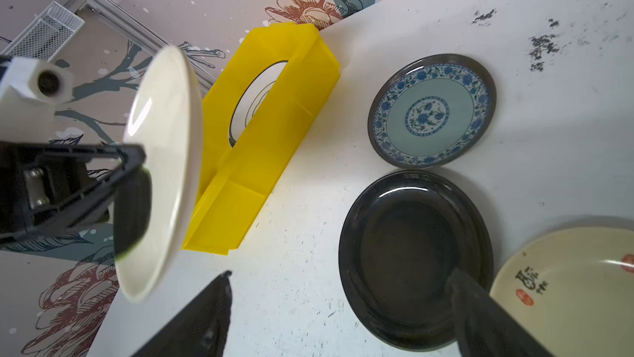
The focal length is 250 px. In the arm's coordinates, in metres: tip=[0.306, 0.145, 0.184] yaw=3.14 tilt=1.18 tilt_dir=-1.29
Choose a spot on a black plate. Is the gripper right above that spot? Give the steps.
Black plate: pixel (406, 256)
Where the gripper would land: (456, 316)
Gap right in the picture ≈ -0.034 m
Gap up in the picture ≈ 0.048 m
Picture right, in the arm's axes = (cos(yaw), sin(yaw)) = (cos(3.14), sin(3.14)) = (-1.000, 0.002)
Picture up, in the arm's axes = (-sin(yaw), cos(yaw)) = (-0.002, -1.000)
Move = gap right × picture right + gap up × picture up = -0.034 × (-1.000, 0.002) + 0.048 × (-0.002, -1.000) = (0.034, -0.048) m
Goal = tip + move = (0.306, 0.145) + (0.034, -0.048) = (0.340, 0.097) m
Distance to move = √(0.034² + (-0.048)²) = 0.059 m
Lined up (within 0.02 m)? 0.059 ≥ 0.02, so no
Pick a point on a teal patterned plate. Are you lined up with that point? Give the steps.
Teal patterned plate: pixel (430, 110)
Where the gripper would land: (456, 316)
Gap right in the picture ≈ 0.022 m, after correcting for the viewing angle (in raw pixels, the point is left of the landing spot)
Gap up in the picture ≈ 0.202 m
Picture right, in the arm's axes = (cos(yaw), sin(yaw)) = (cos(3.14), sin(3.14)) = (-1.000, 0.002)
Picture up, in the arm's axes = (-sin(yaw), cos(yaw)) = (-0.002, -1.000)
Move = gap right × picture right + gap up × picture up = 0.022 × (-1.000, 0.002) + 0.202 × (-0.002, -1.000) = (-0.022, -0.202) m
Goal = tip + move = (0.306, 0.145) + (-0.022, -0.202) = (0.284, -0.057) m
Distance to move = √((-0.022)² + (-0.202)²) = 0.203 m
Lined up (within 0.02 m)? 0.203 ≥ 0.02, so no
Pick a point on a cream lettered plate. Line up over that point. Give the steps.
Cream lettered plate: pixel (603, 298)
Where the gripper would land: (456, 316)
Gap right in the picture ≈ 0.099 m
Gap up in the picture ≈ 0.008 m
Picture right, in the arm's axes = (cos(yaw), sin(yaw)) = (cos(3.14), sin(3.14)) = (-1.000, 0.002)
Picture up, in the arm's axes = (-sin(yaw), cos(yaw)) = (-0.002, -1.000)
Move = gap right × picture right + gap up × picture up = 0.099 × (-1.000, 0.002) + 0.008 × (-0.002, -1.000) = (-0.099, -0.008) m
Goal = tip + move = (0.306, 0.145) + (-0.099, -0.008) = (0.207, 0.137) m
Distance to move = √((-0.099)² + (-0.008)²) = 0.099 m
Lined up to begin with (within 0.02 m)? 0.099 ≥ 0.02, so no
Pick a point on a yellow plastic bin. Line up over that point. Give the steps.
Yellow plastic bin: pixel (265, 140)
Where the gripper would land: (456, 316)
Gap right in the picture ≈ -0.207 m
Gap up in the picture ≈ 0.211 m
Picture right, in the arm's axes = (cos(yaw), sin(yaw)) = (cos(3.14), sin(3.14)) = (-1.000, 0.002)
Picture up, in the arm's axes = (-sin(yaw), cos(yaw)) = (-0.002, -1.000)
Move = gap right × picture right + gap up × picture up = -0.207 × (-1.000, 0.002) + 0.211 × (-0.002, -1.000) = (0.207, -0.211) m
Goal = tip + move = (0.306, 0.145) + (0.207, -0.211) = (0.513, -0.066) m
Distance to move = √(0.207² + (-0.211)²) = 0.296 m
Lined up to begin with (within 0.02 m)? 0.296 ≥ 0.02, so no
